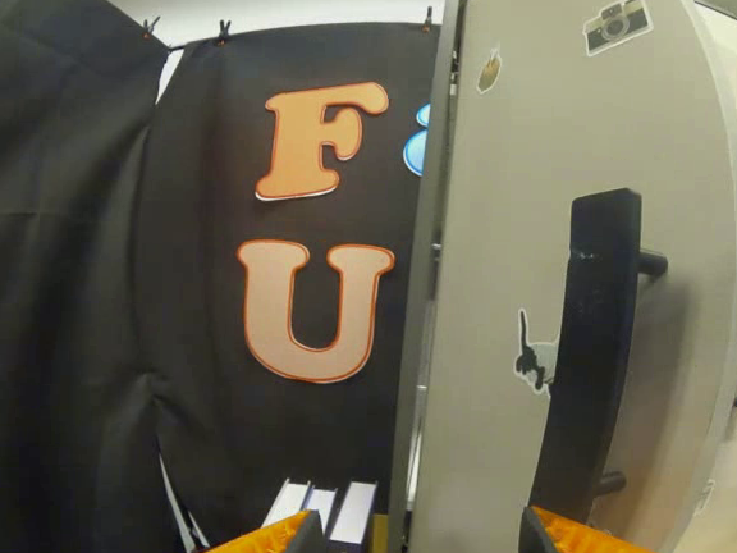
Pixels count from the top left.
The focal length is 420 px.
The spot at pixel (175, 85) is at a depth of 0.821m.
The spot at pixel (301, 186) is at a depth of 0.802m.
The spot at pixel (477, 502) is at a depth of 0.232m.
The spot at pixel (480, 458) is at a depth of 0.237m.
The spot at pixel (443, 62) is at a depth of 0.343m.
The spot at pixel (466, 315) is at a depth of 0.283m.
